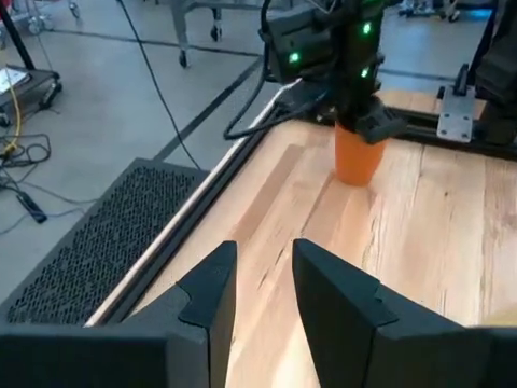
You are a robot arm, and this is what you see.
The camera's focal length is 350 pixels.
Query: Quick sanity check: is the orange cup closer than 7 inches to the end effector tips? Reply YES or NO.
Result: NO
